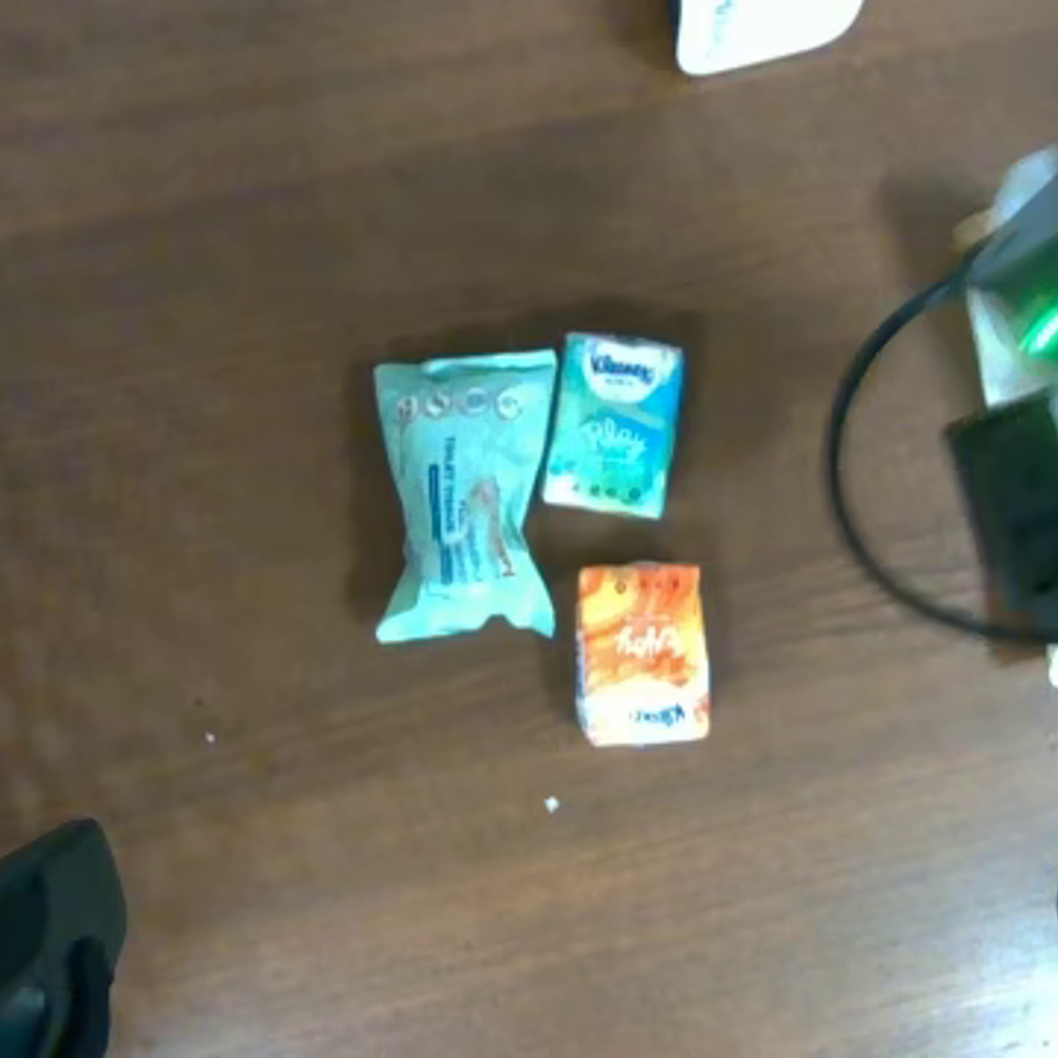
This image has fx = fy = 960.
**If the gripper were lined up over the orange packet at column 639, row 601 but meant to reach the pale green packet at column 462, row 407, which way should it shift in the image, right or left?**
Left.

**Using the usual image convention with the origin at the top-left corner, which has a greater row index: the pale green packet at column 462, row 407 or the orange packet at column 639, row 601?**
The orange packet.

